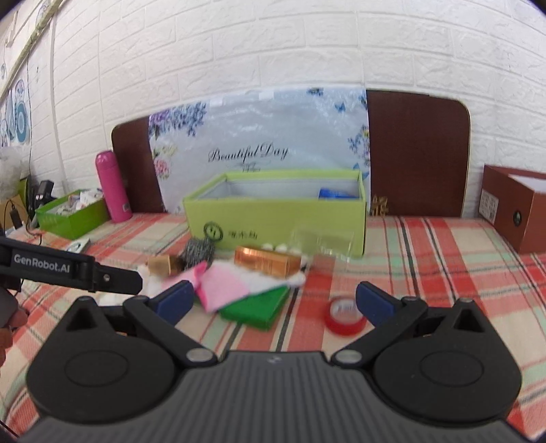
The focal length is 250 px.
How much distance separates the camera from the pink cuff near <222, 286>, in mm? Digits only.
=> 282
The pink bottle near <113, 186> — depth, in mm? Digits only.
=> 564
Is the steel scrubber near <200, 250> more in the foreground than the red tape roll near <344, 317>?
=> No
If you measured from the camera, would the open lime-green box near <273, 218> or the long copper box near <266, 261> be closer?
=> long copper box
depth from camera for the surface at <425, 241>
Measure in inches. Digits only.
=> 14.1
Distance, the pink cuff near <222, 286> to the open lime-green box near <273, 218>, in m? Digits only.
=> 0.122
